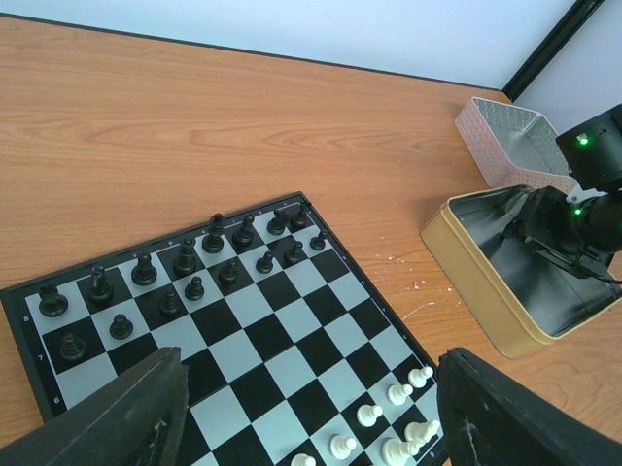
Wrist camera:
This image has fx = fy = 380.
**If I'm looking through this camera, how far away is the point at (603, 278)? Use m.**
Looks like 0.412 m.

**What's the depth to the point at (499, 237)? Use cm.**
About 51.0 cm.

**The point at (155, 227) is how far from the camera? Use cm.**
The point at (155, 227) sits about 35.7 cm away.

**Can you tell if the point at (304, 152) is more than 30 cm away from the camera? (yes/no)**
Yes.

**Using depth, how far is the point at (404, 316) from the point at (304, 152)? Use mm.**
Close to 237 mm.

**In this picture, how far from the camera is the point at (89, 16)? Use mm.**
Close to 519 mm.

